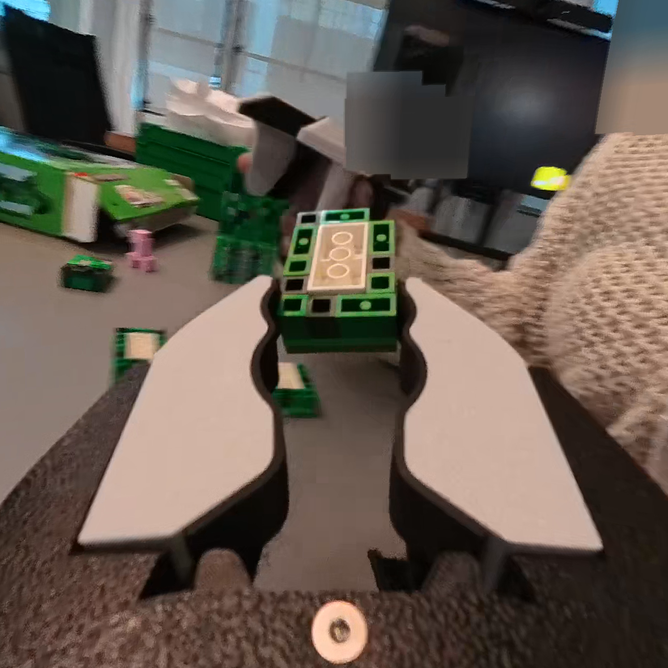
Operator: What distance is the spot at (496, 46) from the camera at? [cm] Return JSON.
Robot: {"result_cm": 263.9}
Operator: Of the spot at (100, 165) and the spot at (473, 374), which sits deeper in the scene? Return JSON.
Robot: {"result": "spot at (100, 165)"}
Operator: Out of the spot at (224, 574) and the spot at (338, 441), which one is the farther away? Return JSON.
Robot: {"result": "spot at (338, 441)"}
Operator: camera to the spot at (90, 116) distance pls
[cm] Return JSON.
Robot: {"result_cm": 152.4}
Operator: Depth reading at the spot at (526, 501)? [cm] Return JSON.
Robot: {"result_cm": 6.9}
